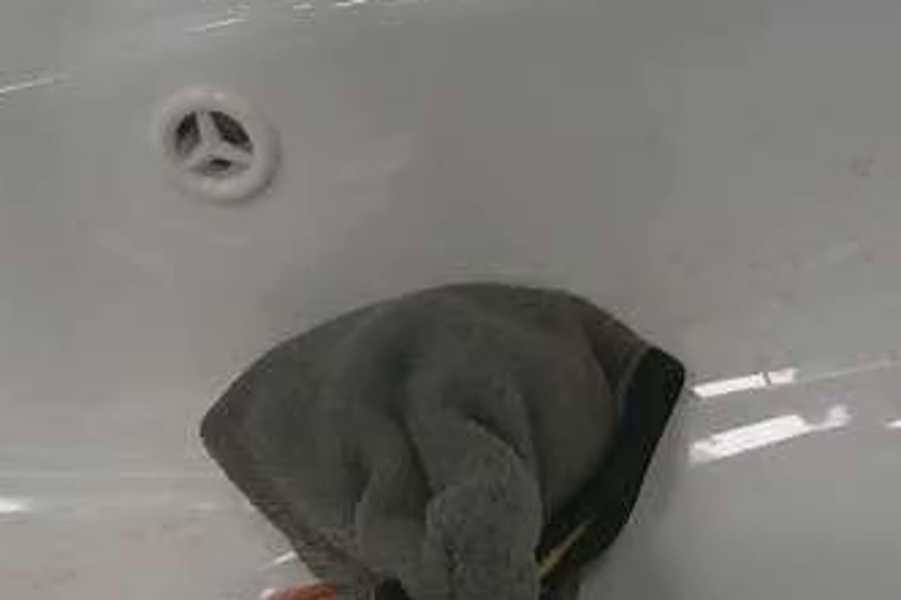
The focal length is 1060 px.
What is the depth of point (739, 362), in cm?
23.5
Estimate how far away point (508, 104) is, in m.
0.225
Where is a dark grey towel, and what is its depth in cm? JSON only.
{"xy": [438, 433], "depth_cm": 20.6}
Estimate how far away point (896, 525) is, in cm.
21.8
